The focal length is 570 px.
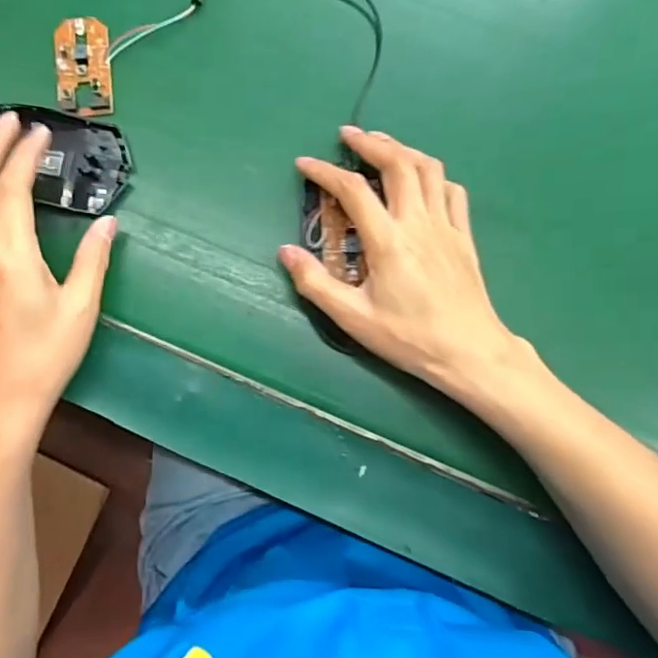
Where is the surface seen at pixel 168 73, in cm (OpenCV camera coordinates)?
(-11.1, -17.7, 36.3)

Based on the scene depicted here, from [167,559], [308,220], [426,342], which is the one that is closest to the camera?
[426,342]

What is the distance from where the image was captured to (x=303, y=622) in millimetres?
252

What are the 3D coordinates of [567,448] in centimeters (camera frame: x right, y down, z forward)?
(11.3, 5.6, 31.3)

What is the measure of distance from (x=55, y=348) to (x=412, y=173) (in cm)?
22.0

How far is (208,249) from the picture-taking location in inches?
13.93

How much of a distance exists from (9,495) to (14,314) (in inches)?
3.71

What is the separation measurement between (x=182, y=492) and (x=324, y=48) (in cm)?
40.1

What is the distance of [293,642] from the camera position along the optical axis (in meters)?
0.239

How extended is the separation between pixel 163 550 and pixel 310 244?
32.2 cm

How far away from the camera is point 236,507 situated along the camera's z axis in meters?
0.498

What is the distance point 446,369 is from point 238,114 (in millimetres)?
216

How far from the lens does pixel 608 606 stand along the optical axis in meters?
0.354

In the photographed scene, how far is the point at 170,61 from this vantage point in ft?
1.189

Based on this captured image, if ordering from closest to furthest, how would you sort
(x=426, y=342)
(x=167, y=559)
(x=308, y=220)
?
(x=426, y=342) < (x=308, y=220) < (x=167, y=559)

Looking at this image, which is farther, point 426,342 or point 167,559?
point 167,559

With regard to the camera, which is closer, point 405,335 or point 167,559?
point 405,335

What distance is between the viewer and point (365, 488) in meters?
0.359

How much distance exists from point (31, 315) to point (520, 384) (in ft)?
0.836

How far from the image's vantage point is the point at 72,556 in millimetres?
636

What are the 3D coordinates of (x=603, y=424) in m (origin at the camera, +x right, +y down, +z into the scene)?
(0.137, 0.046, 0.331)

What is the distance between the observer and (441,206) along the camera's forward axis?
0.339 meters

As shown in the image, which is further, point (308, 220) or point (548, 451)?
point (308, 220)
